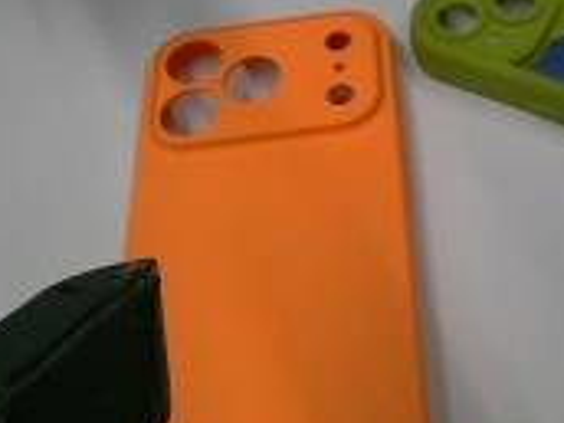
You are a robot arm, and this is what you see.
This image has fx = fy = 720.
Depth to the orange case @ (273,263), please. A rough figure will do. Reply in plain English.
Answer: 19 cm, roughly.
Pick the farther one: the point at (460,309) or the point at (80,80). Reply in plain English.
Answer: I think the point at (80,80).
What distance separates the point at (227,1) from the camera? A rough figure will do. Reply in plain English.
Answer: Looks like 26 cm.
quick q: the point at (155,339) farther from cam than the point at (270,372)? (yes/no)
Answer: No
